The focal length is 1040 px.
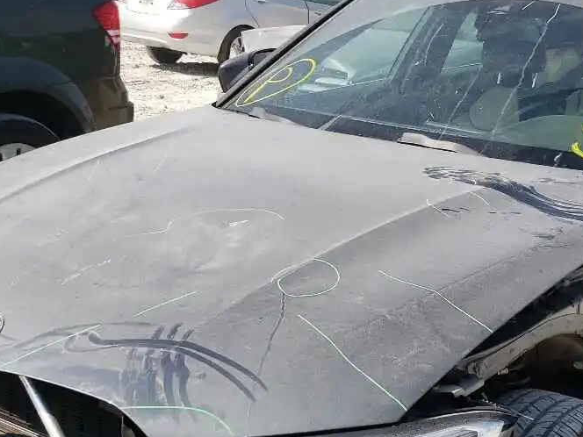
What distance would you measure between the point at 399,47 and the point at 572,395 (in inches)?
60.8

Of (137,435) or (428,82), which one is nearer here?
(137,435)

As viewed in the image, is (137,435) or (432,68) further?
(432,68)

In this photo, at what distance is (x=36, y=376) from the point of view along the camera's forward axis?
2066 millimetres

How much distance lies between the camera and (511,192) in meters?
2.74

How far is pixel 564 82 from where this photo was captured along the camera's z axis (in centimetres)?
319

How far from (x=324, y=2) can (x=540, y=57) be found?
11556mm

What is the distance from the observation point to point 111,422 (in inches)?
86.6

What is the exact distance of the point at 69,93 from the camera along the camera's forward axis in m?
5.80

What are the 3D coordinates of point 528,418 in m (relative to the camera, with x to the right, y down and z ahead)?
(0.51, 0.43, 2.20)

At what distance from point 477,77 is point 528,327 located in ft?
4.25

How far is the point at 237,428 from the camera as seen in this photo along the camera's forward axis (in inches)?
75.8

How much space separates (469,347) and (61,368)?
815mm

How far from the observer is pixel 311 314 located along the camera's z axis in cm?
215

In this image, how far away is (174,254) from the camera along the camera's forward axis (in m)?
2.44

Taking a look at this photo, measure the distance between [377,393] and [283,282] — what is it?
0.40 metres

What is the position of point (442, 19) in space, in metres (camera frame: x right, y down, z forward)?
(0.52, -0.68, 3.63)

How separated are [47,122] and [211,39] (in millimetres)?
7543

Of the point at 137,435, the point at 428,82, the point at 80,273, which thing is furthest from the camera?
the point at 428,82

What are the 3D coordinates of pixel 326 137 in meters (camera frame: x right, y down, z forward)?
(0.11, -0.25, 3.30)

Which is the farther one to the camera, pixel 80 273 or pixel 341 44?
pixel 341 44

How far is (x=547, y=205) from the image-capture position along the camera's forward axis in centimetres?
266

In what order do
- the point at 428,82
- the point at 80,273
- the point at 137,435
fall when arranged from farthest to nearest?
the point at 428,82 > the point at 80,273 > the point at 137,435
